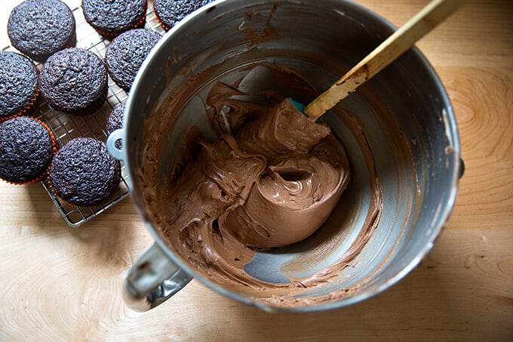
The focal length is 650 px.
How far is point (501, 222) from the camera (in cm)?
62.3
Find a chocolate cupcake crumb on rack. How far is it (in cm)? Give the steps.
Position in the image: (84, 172)
Endpoints: (50, 167), (120, 178)
Apparent size = √((120 - 50)² + (178 - 167)²) = 71 px
True size ≈ 6.5 cm
Distance = focal length · true size / apparent size = 650 · 6.5 / 71 = 59.5 cm
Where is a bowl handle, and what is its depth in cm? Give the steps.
Position in the image: (152, 280)
Endpoints: (127, 304), (172, 262)
Apparent size = √((172 - 127)² + (304 - 262)²) = 62 px
True size ≈ 4.3 cm
Distance = focal length · true size / apparent size = 650 · 4.3 / 62 = 45.1 cm
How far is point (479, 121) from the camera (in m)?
0.632
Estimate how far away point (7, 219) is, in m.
0.615
